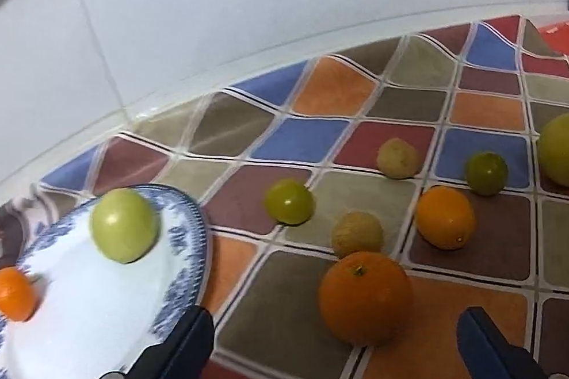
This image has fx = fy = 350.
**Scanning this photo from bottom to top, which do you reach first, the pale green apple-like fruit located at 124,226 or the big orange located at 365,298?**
the big orange

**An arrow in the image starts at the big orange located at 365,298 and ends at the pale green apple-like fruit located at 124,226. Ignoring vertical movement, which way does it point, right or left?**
left

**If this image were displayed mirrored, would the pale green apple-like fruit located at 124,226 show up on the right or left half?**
right

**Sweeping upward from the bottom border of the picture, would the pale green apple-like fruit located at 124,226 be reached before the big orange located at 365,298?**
no

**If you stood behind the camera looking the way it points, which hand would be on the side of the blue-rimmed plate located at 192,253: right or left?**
left

